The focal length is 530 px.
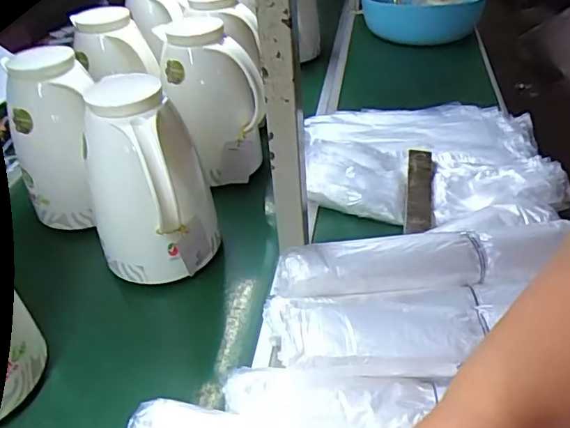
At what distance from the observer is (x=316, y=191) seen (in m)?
0.81

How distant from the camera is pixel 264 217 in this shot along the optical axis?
0.94 metres

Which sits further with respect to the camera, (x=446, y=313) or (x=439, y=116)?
(x=439, y=116)

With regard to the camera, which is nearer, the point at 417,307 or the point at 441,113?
the point at 417,307

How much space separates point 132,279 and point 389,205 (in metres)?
0.38

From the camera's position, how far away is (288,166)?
542 millimetres

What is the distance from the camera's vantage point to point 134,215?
0.65 m

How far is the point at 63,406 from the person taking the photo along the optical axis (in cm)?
60.7

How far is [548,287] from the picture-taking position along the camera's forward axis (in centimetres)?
29.9

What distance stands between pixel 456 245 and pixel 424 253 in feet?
0.13

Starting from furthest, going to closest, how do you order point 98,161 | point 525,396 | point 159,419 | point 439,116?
point 439,116, point 98,161, point 159,419, point 525,396

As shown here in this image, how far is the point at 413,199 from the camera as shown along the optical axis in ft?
2.62

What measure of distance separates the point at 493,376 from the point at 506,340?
2.3 cm

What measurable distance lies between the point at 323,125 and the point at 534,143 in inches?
14.85

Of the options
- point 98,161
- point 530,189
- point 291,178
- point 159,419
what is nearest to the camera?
point 159,419

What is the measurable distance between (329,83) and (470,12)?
45.9 cm

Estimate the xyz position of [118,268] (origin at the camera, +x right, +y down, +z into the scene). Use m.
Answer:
(-0.224, 0.074, 0.709)

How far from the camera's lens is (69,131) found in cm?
73.9

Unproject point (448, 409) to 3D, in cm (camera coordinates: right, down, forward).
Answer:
(8.3, 9.9, 26.8)

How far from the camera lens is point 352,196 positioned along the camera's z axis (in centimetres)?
78.4

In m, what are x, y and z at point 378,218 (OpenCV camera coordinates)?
(0.140, 0.007, 0.787)

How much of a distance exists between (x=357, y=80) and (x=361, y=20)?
269 millimetres

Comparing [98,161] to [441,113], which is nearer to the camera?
[98,161]
